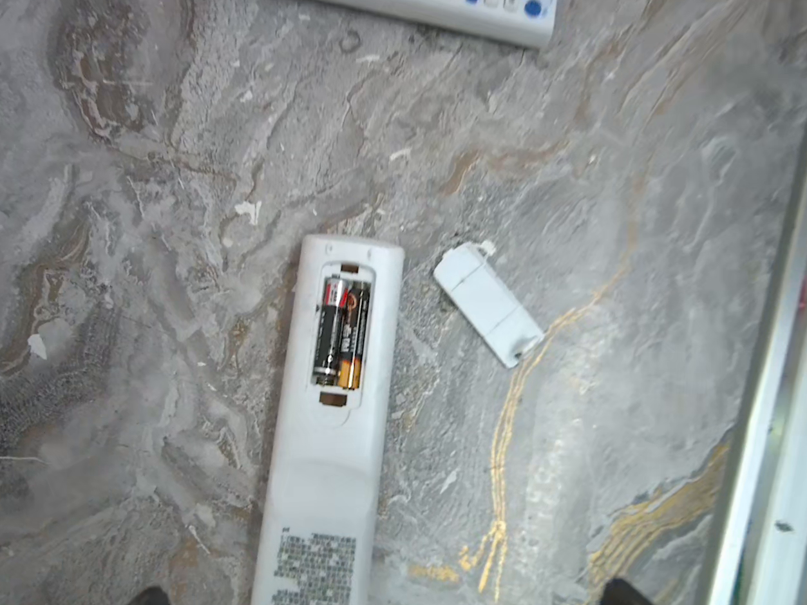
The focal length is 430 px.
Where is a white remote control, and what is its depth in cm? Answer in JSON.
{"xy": [323, 470], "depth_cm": 18.6}
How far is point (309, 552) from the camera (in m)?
0.182
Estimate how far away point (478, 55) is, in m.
0.238
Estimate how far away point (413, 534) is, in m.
0.202
